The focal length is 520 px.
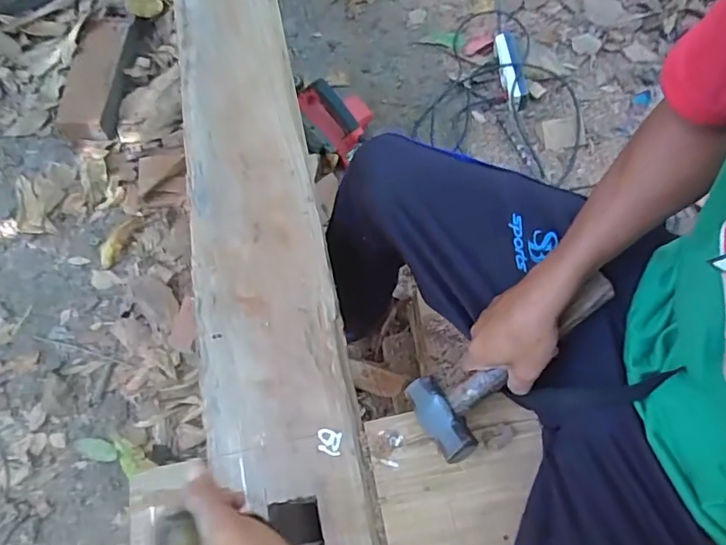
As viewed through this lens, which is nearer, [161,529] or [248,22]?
[161,529]

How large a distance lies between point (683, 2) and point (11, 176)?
159.6cm

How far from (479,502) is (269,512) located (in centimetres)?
21.4

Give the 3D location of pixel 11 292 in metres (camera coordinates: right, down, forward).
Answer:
(-0.684, 0.038, 1.019)

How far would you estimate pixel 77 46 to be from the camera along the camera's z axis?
1.210 metres

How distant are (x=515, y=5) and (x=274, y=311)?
109.0 cm

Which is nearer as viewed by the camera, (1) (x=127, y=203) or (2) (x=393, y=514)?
(2) (x=393, y=514)

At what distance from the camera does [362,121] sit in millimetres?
1060

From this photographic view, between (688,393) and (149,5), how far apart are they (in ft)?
4.566

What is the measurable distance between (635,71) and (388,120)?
59.7 centimetres

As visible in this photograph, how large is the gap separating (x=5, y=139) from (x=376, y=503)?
1155 mm

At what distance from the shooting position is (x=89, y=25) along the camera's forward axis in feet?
4.040

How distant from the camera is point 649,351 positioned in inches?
17.69

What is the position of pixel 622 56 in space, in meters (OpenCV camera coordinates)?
(0.619, -0.514, 1.212)

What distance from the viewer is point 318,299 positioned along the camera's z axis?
610 millimetres

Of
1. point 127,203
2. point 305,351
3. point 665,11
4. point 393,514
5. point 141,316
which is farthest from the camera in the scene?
point 665,11

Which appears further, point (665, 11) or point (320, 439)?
point (665, 11)

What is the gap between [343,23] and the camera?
1297 mm

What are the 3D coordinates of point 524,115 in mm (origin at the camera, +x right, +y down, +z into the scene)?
(368, -357, 1165)

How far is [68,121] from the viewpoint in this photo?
1118mm

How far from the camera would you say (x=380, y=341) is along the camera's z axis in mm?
940

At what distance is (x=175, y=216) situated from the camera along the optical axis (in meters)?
1.079

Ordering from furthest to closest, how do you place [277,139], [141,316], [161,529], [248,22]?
[141,316] → [248,22] → [277,139] → [161,529]
